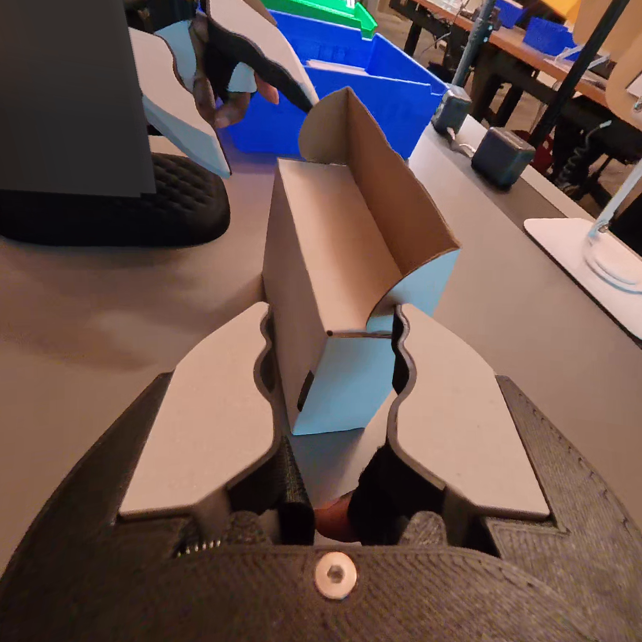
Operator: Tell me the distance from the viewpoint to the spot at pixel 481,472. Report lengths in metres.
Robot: 0.066 metres
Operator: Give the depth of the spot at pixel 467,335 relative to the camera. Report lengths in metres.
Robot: 0.324 metres
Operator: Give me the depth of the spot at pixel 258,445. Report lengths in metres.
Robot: 0.073 metres
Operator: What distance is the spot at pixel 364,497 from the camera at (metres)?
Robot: 0.206 metres
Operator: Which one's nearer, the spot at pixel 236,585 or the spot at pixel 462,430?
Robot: the spot at pixel 236,585
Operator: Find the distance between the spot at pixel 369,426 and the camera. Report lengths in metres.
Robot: 0.244 metres
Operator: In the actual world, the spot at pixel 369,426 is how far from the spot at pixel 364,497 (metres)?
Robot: 0.049 metres
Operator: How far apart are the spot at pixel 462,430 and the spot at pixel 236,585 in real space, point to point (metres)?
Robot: 0.052 metres
